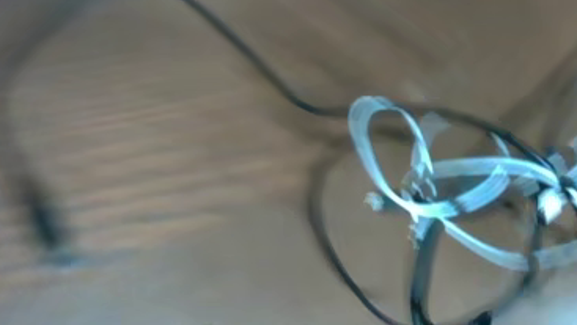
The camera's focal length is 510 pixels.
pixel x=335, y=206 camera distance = 0.42 m.
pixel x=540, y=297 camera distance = 0.50 m.
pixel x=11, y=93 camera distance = 0.34 m.
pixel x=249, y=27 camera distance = 0.42 m.
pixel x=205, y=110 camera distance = 0.39 m.
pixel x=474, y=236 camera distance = 0.48 m.
